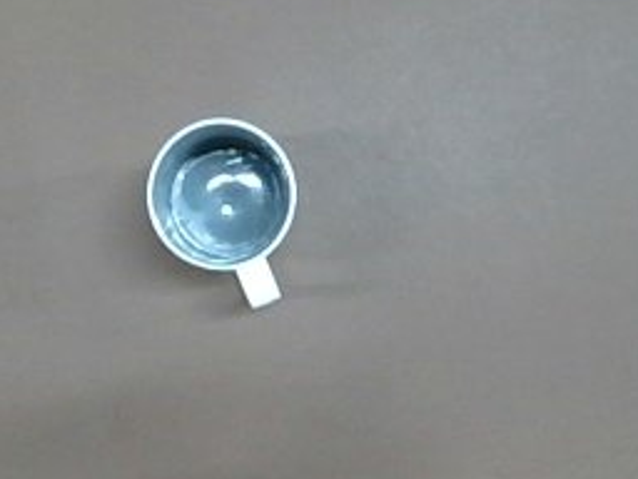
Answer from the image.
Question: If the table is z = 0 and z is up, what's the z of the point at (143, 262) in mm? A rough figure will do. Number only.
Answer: 0

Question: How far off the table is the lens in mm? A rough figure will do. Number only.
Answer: 628

